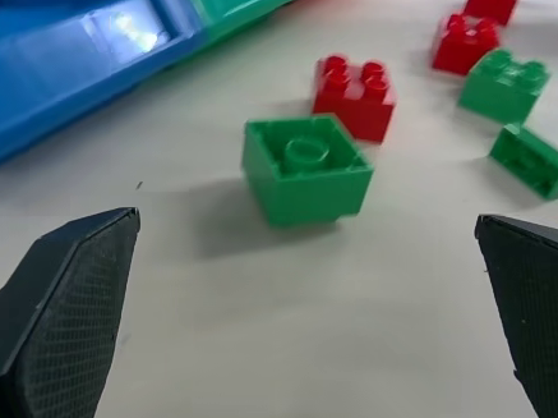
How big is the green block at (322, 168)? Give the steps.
Physical size ≈ 4.2 cm
Edges: (246, 176), (369, 164)
Size in pixels = √((369 - 246)² + (176 - 164)²) = 124 px
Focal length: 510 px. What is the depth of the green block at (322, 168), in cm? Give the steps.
Distance from the camera = focal length · physical size / size in pixels = 510 · 4.2 / 124 = 17.3 cm
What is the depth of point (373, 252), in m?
0.167
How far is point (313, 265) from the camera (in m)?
0.159
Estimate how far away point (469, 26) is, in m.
0.312
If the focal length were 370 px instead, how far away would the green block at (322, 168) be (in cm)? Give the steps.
Distance from the camera = focal length · physical size / size in pixels = 370 · 4.2 / 124 = 12.5 cm
